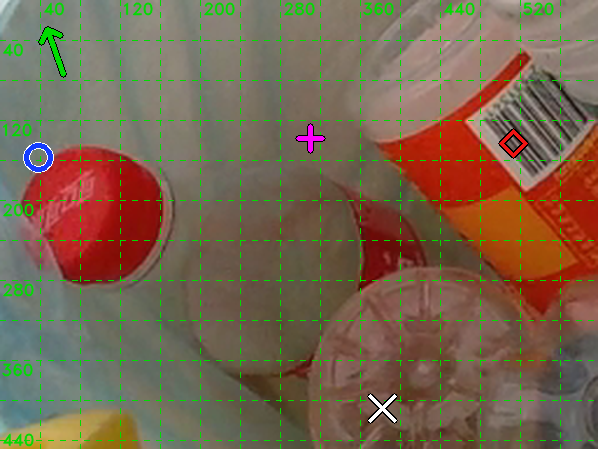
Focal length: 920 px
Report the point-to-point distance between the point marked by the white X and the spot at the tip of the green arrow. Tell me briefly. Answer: About 13.4 cm.
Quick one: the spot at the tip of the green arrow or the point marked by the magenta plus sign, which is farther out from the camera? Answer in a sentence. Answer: The point marked by the magenta plus sign is further away.
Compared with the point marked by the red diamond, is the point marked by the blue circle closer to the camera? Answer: no
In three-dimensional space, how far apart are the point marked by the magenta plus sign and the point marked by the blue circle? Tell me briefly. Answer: Around 11.4 cm.
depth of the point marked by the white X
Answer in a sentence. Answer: That's 22.6 cm.
